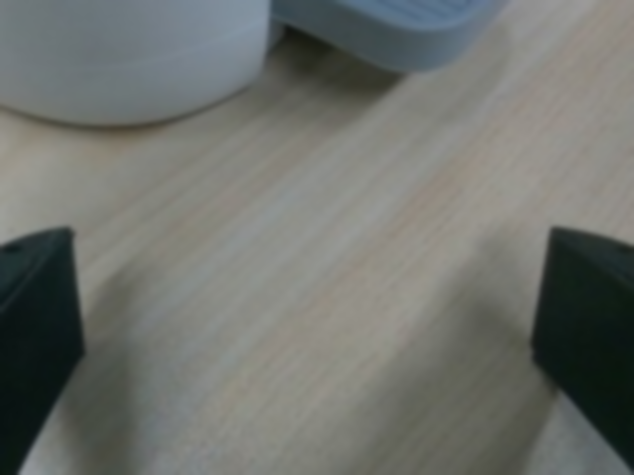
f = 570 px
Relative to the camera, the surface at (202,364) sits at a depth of 4.1 inches.
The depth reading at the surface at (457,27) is 4.3 inches.
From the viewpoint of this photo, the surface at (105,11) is 3.8 inches away.
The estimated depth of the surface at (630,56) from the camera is 5.9 inches.
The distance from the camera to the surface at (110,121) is 4.7 inches.
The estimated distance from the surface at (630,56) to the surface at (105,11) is 5.0 inches.
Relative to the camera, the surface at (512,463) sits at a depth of 4.0 inches.
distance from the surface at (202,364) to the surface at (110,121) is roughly 2.2 inches
